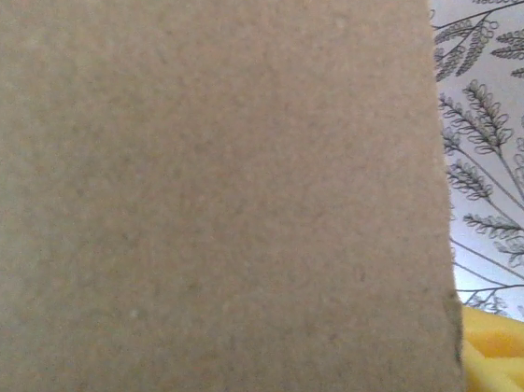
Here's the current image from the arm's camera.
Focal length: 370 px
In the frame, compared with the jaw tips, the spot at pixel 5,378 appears lower.
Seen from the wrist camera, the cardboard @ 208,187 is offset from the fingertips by 10 millimeters to the left.
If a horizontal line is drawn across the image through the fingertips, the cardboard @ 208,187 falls above it.
